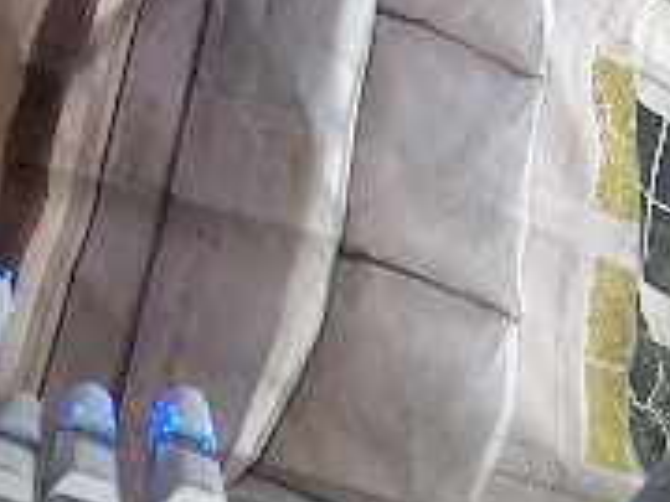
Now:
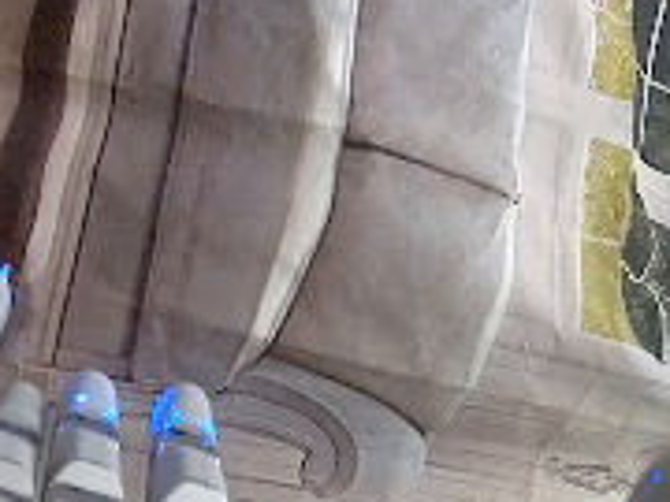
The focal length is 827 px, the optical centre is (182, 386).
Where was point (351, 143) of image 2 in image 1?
[347, 253]
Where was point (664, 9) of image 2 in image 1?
[667, 130]
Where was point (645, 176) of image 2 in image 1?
[649, 298]
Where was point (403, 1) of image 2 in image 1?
[404, 111]
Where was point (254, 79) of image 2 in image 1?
[248, 183]
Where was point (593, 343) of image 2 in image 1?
[598, 475]
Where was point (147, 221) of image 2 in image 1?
[127, 325]
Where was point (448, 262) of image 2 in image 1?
[446, 383]
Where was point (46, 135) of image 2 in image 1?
[25, 227]
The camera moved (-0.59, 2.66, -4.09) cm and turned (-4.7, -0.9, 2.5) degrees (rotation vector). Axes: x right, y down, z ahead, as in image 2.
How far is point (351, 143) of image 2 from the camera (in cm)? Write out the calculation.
Same point in image 1: (347, 253)
Lens distortion: small, but non-square pixels can throw off triangulation
Estimated depth ≈ 57.6 cm
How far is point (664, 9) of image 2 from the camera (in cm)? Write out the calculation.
Same point in image 1: (667, 130)
Lens distortion: small, but non-square pixels can throw off triangulation
Estimated depth ≈ 73.3 cm
